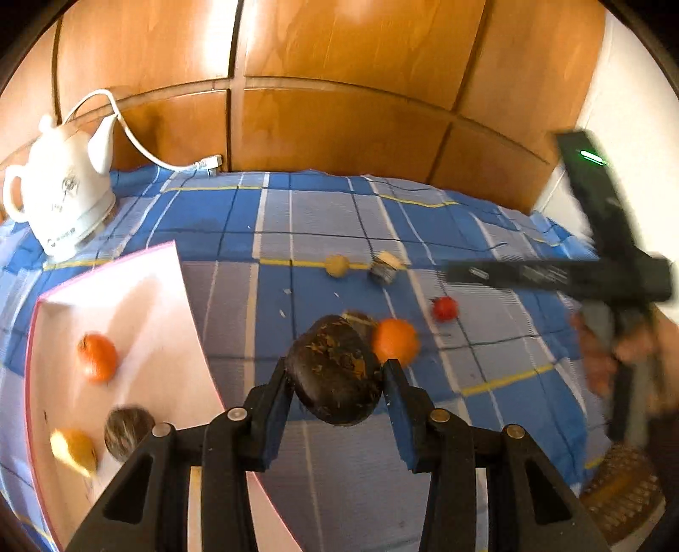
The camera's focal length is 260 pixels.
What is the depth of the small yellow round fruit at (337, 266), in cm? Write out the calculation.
Physical size ~ 2.7 cm
Edges: (324, 266), (350, 266)
Size in pixels = 350 - 324 = 26 px
Distance from the camera = focal length * physical size / size in pixels = 260 * 2.7 / 26 = 27.0 cm
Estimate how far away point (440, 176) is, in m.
0.477
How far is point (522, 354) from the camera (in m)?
0.246
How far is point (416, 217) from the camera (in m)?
0.378
